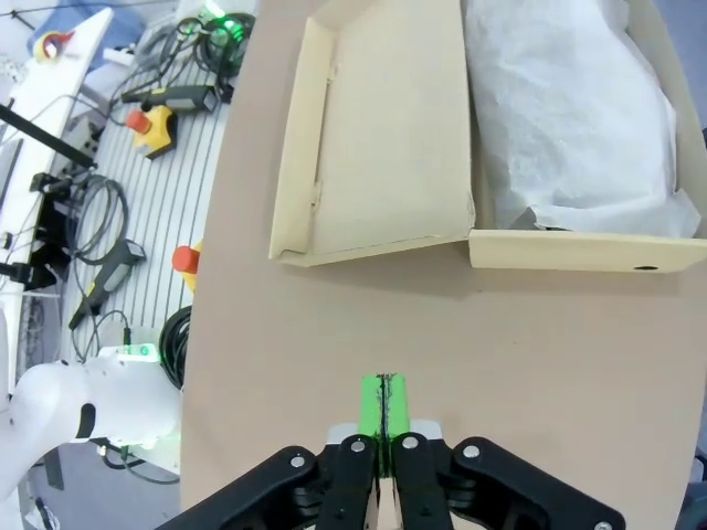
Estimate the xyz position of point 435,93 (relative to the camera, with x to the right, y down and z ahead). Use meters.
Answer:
(0.071, -0.155, 0.311)

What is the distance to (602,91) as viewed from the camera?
0.893 feet

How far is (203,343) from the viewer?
463 millimetres

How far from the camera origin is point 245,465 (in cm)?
41.8

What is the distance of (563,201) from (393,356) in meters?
0.215

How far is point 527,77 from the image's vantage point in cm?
30.3

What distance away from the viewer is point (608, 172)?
10.46 inches

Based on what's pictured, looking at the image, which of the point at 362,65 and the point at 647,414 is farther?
the point at 362,65

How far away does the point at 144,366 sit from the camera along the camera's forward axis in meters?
0.565

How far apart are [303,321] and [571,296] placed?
277 mm

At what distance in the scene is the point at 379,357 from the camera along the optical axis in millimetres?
393

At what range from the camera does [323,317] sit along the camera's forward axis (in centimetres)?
41.9

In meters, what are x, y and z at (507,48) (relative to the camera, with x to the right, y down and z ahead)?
(0.147, -0.216, 0.316)

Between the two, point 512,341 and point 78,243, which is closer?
point 512,341

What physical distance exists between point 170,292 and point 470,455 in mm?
647

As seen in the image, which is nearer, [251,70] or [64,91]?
[251,70]

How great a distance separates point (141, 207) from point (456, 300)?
63.7 cm
